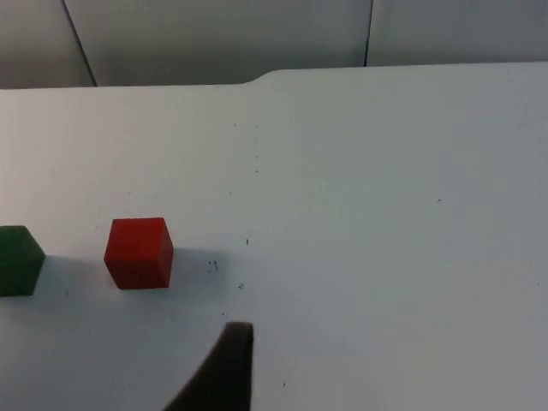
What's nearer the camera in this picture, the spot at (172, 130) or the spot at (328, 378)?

the spot at (328, 378)

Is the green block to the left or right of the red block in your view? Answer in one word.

Left

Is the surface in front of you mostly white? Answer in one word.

Yes

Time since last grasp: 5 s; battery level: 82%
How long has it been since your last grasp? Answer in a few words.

5 seconds

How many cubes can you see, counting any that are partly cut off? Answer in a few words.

Two cubes

